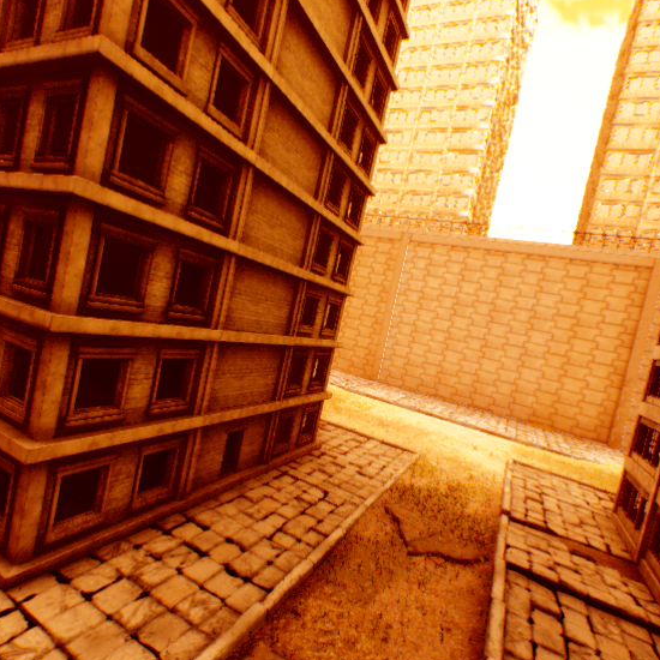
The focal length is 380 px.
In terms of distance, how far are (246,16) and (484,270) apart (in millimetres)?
35134

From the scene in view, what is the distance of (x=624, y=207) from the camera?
44.7 m

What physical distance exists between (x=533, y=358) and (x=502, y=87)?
41.9m

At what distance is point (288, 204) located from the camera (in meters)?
16.2

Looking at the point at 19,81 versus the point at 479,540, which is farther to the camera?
the point at 479,540

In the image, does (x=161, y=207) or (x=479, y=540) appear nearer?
(x=161, y=207)

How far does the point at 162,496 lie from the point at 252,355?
6.00m

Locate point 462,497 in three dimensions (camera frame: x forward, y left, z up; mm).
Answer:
(19416, -6856, -8668)

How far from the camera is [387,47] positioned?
22.2m

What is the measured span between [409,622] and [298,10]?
66.1 feet

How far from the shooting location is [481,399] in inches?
1635

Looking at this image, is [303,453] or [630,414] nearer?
[303,453]

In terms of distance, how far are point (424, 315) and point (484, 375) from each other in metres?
9.52

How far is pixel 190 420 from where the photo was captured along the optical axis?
43.0 feet

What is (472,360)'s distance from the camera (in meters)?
42.3

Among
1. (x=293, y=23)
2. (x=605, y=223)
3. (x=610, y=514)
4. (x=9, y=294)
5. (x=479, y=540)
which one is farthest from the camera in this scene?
(x=605, y=223)

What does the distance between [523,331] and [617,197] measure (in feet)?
70.1

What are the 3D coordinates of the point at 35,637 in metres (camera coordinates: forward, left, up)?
(8.00, 6.12, -6.42)

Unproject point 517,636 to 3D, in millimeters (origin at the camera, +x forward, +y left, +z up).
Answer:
(9888, -5012, -8188)

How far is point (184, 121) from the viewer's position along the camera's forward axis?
36.4 feet

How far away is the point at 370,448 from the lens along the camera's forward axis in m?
24.8

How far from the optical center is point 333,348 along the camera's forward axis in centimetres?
2248

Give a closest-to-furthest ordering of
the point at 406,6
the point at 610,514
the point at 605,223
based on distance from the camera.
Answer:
the point at 610,514
the point at 406,6
the point at 605,223
